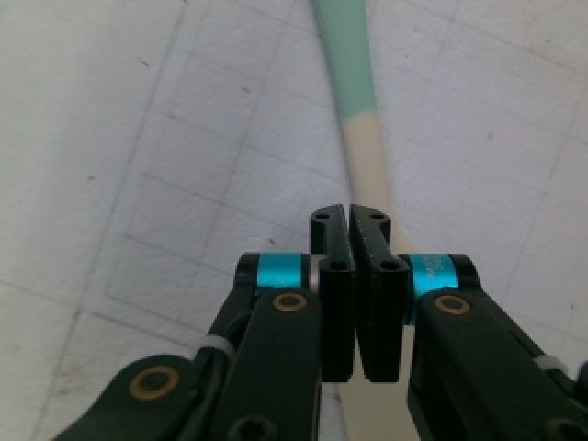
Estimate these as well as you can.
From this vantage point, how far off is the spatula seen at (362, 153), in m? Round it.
Depth: 0.12m.
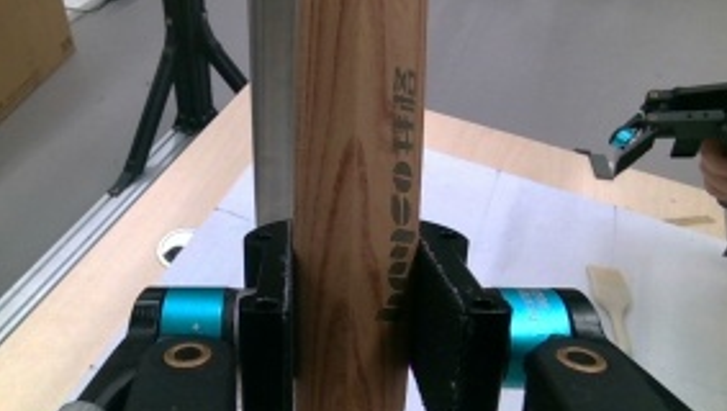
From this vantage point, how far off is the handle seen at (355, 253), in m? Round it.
Depth: 0.09m.
